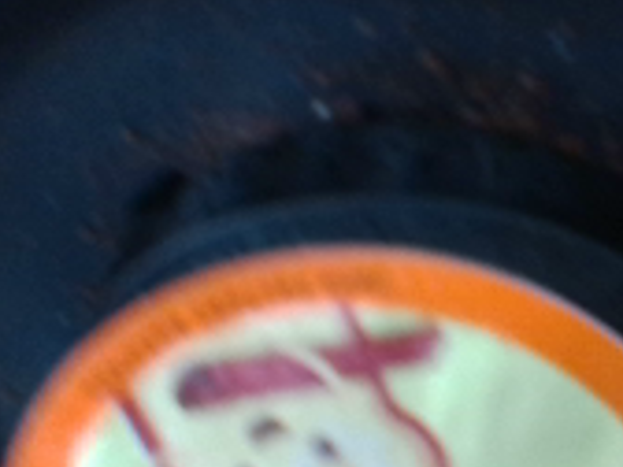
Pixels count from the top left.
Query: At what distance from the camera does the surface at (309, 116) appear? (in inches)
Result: ~3.4in
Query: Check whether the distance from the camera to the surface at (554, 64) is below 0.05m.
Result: No
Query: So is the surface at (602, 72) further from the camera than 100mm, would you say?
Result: No
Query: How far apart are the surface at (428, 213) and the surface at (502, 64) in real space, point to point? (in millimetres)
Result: ~12mm
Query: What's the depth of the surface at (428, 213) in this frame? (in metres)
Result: ~0.081m
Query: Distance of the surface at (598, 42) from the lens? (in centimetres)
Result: ~7.8cm
